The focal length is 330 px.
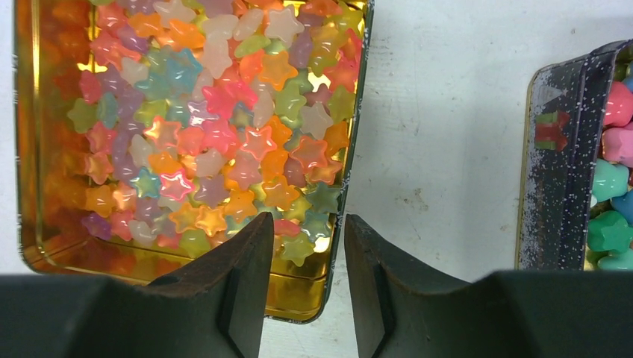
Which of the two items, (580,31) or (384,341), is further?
(580,31)

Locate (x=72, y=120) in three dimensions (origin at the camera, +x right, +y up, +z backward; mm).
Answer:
(-146, 35, -194)

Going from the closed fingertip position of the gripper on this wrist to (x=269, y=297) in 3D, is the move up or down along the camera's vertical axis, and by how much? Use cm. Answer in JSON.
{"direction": "down", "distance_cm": 5.0}

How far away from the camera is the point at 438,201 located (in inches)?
7.84

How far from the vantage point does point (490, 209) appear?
0.644 ft

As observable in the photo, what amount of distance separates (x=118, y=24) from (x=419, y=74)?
0.182 m

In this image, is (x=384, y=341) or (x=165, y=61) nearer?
(x=384, y=341)

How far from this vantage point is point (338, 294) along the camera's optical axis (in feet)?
0.708

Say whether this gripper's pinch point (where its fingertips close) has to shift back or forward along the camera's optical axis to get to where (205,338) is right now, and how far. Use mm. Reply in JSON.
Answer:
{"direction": "back", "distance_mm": 92}

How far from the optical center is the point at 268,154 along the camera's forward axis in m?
0.192

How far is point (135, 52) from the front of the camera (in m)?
0.191

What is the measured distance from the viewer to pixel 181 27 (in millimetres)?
182

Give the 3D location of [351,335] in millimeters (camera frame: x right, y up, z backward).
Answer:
(26, -107, -219)

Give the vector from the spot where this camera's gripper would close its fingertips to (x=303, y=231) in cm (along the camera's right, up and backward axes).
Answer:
(-0.3, -1.4, -4.7)

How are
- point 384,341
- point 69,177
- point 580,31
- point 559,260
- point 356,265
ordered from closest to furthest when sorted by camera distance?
point 384,341 < point 356,265 < point 559,260 < point 580,31 < point 69,177

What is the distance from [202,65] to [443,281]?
0.170 m

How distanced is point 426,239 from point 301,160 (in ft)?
0.305

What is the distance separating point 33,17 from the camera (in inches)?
6.33

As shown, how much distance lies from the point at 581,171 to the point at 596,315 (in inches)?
5.64

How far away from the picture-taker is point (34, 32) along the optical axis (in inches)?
6.41

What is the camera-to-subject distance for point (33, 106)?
16.8cm

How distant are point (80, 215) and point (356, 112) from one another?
192mm

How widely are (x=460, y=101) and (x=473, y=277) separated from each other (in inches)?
4.33

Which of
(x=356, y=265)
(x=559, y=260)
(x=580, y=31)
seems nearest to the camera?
(x=356, y=265)

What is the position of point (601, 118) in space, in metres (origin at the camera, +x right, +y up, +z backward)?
(0.119, 0.025, -0.133)

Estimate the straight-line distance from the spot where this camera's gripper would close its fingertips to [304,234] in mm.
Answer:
50

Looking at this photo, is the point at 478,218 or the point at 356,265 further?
the point at 478,218
